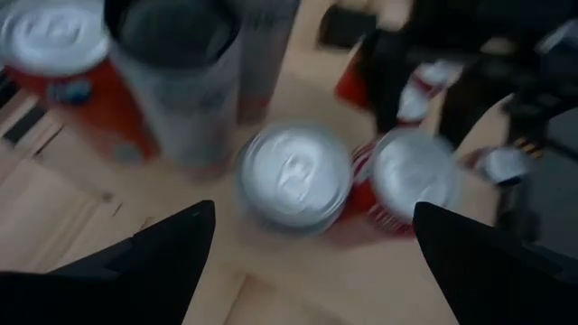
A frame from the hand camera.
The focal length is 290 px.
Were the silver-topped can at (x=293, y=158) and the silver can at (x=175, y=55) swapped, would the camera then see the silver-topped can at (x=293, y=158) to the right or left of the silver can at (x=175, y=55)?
left
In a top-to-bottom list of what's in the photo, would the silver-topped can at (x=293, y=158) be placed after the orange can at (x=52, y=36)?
yes
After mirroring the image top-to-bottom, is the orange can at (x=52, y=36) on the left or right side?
left
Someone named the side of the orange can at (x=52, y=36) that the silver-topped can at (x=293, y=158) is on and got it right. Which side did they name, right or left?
right
